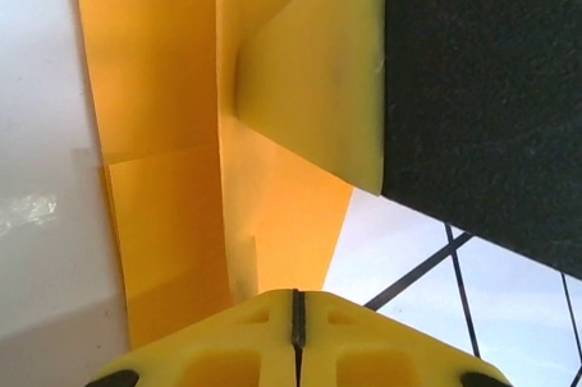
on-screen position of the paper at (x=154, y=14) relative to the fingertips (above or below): Above.
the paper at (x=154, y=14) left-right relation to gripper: Left.
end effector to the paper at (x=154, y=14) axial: 4.3 centimeters.
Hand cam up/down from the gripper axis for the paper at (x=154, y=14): Up.
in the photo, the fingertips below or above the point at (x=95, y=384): Above.
